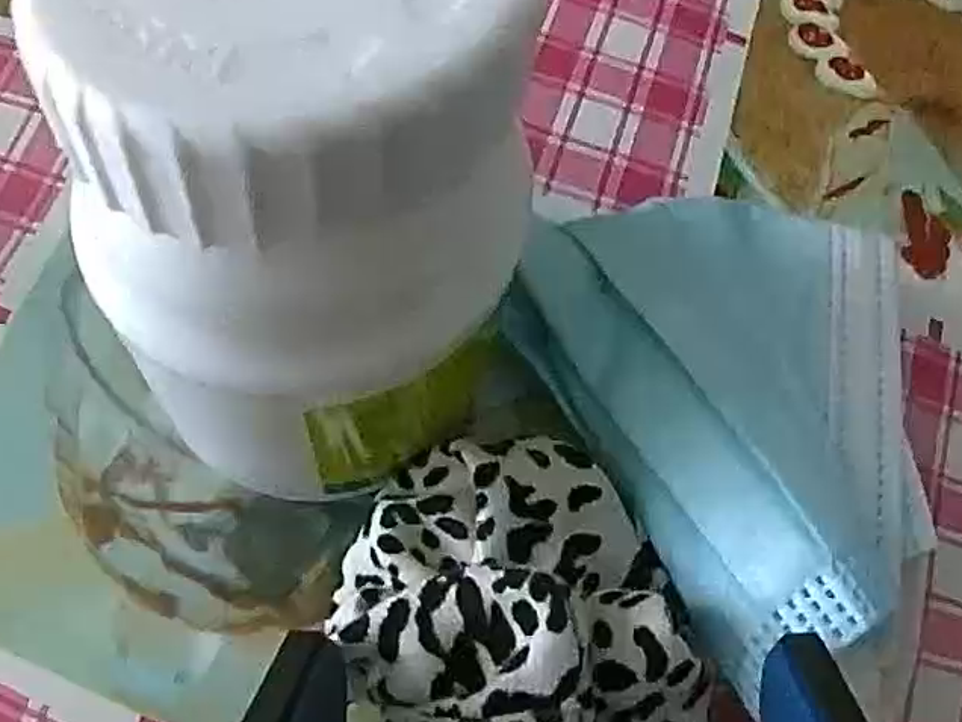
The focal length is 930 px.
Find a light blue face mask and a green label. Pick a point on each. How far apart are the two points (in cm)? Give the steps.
Light blue face mask: pixel (720, 350), depth ≈ 14.5 cm
Green label: pixel (360, 438), depth ≈ 12.3 cm
Gap across the image ≈ 5.4 cm
Depth gap = 14.5 − 12.3 = 2.2 cm
Total distance = √(gap across the image² + depth gap²) = √(5.4² + 2.2²) = 5.8 cm
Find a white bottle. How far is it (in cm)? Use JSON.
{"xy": [276, 15], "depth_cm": 6.9}
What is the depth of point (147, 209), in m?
0.075
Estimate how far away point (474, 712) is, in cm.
11.9
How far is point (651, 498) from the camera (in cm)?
14.3
